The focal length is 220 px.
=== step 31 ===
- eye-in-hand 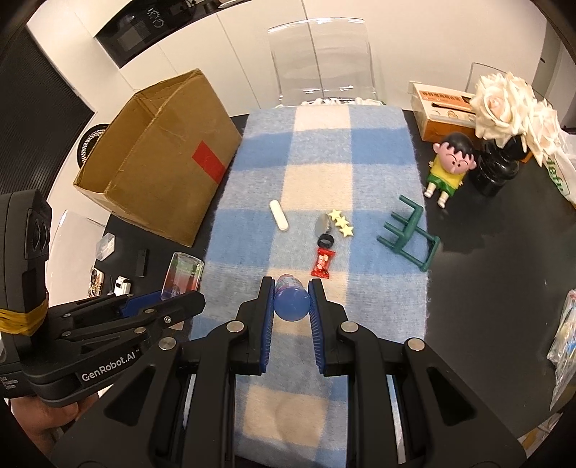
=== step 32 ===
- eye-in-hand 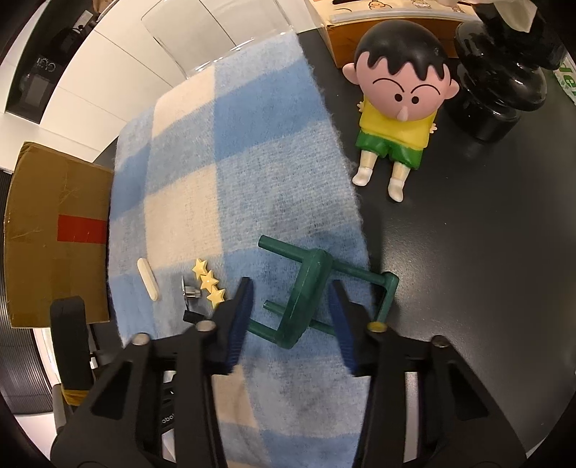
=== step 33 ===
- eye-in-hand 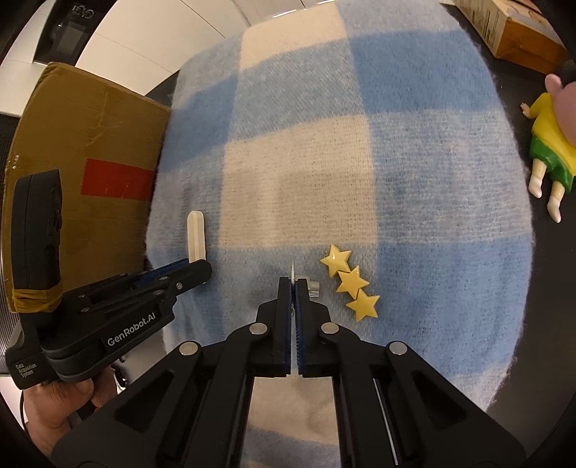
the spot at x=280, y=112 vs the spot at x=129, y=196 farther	The spot at x=129, y=196.
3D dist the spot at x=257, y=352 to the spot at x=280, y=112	7.2 inches.
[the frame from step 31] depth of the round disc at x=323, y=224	14.2 inches.
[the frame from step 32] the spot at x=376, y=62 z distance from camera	3.6 inches.
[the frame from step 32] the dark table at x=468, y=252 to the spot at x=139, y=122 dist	19.9 inches.
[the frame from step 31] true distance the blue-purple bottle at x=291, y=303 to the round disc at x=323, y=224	10.1 inches.
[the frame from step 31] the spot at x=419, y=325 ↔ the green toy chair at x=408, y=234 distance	5.6 inches.
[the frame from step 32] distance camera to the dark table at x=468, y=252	5.5 inches.
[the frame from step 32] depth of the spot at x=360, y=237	6.7 inches.
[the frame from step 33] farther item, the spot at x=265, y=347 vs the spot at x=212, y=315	The spot at x=212, y=315.
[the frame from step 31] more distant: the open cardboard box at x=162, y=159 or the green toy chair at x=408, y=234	The open cardboard box.
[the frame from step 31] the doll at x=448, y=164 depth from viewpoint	11.2 inches.
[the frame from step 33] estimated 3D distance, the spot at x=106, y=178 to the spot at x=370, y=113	11.3 inches.
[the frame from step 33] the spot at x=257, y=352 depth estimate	2.8 inches.
